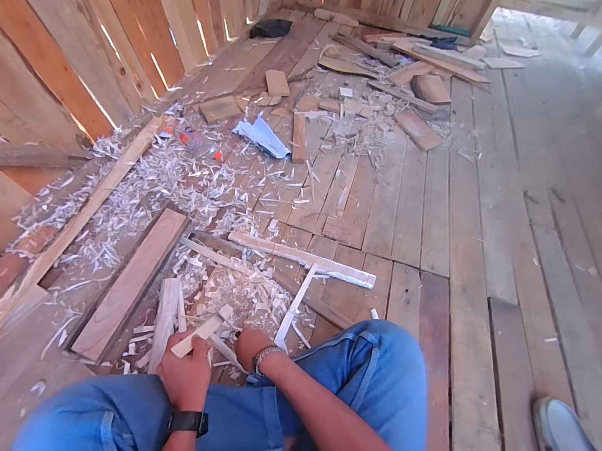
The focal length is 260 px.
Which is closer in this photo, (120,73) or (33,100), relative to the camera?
(33,100)

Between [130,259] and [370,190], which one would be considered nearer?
[130,259]

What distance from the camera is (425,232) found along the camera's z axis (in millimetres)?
867

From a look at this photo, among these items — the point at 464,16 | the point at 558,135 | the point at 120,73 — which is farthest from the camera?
the point at 464,16

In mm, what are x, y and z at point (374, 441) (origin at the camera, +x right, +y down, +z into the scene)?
(103, 303, 359)

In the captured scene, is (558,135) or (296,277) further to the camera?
(558,135)

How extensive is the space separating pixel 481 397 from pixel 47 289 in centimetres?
110.1

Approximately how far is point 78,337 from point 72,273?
0.206 metres

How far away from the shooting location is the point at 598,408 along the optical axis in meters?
0.627

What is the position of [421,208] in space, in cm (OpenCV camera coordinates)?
(43.8, -6.2, 92.6)

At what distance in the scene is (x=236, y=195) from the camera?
2.866ft

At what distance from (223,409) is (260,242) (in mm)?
413

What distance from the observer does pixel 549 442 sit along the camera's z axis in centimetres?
54.9

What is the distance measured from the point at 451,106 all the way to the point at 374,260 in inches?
39.25

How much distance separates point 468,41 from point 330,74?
1002 millimetres

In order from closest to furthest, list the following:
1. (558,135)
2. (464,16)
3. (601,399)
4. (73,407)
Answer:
(73,407)
(601,399)
(558,135)
(464,16)

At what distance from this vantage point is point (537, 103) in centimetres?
133.0

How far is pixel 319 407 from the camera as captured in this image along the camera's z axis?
0.388 metres

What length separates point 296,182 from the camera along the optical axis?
0.930 meters

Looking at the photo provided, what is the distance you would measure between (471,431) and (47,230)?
3.937 ft

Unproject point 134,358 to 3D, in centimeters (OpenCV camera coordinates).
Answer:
(-38.5, 30.9, 59.3)

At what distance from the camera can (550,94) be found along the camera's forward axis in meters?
1.409

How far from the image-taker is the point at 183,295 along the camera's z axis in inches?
26.53
